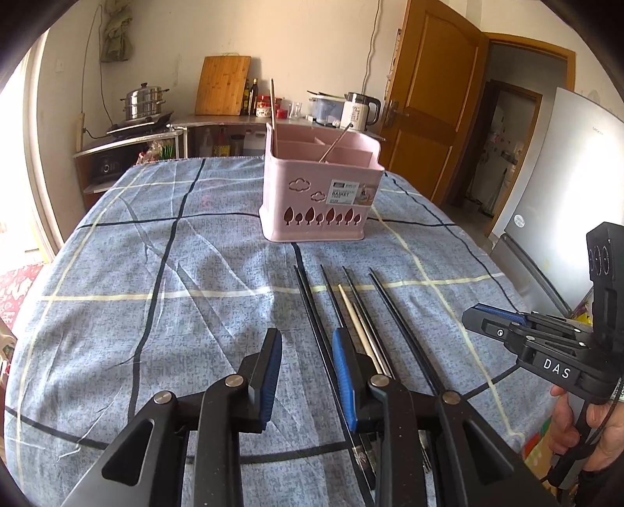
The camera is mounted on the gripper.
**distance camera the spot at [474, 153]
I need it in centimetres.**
234.0 cm.

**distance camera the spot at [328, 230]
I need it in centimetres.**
32.5 cm.

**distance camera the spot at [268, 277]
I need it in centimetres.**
25.4 cm.

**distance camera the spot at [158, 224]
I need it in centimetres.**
29.4 cm.

